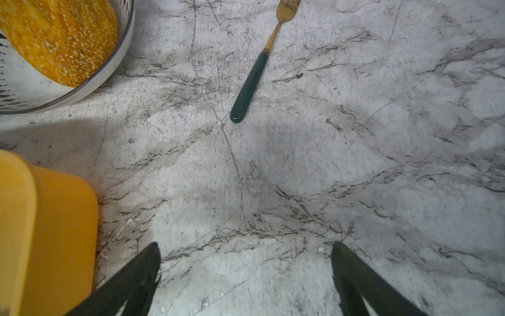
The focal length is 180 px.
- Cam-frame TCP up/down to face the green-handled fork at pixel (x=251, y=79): up
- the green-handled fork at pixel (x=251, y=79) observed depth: 7.6in
